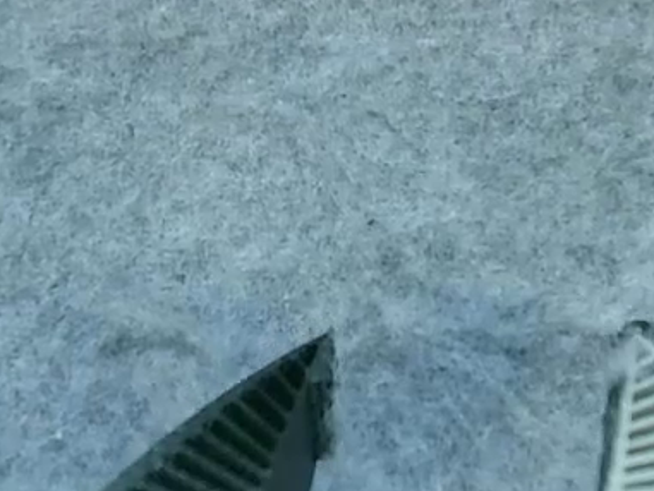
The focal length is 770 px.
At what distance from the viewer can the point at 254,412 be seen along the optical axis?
0.366 ft

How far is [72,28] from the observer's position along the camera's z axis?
182 mm

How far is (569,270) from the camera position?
142 millimetres

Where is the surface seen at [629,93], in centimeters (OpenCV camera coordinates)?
(5.8, -2.9, 14.7)

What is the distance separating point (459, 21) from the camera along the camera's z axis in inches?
6.29

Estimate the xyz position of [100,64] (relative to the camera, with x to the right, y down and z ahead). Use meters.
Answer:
(-0.051, -0.041, 0.178)

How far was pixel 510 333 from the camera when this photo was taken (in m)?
0.142

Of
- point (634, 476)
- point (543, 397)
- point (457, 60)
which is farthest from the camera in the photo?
point (457, 60)

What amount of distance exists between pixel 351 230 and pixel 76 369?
0.063 meters

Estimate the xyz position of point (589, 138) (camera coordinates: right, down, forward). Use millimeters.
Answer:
(50, -21, 147)

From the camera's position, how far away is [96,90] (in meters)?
0.176

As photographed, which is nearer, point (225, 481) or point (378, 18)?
point (225, 481)

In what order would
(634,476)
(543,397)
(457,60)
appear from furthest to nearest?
(457,60), (543,397), (634,476)

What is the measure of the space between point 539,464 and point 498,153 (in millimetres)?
59

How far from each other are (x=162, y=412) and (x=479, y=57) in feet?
0.312

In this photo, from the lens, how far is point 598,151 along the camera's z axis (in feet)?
0.480

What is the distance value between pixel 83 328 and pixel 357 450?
0.206ft

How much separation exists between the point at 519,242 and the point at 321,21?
0.065 m

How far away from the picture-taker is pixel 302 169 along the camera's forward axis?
16.0 cm

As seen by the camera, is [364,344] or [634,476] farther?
[364,344]

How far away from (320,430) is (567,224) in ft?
0.197

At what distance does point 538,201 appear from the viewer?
14.7 centimetres
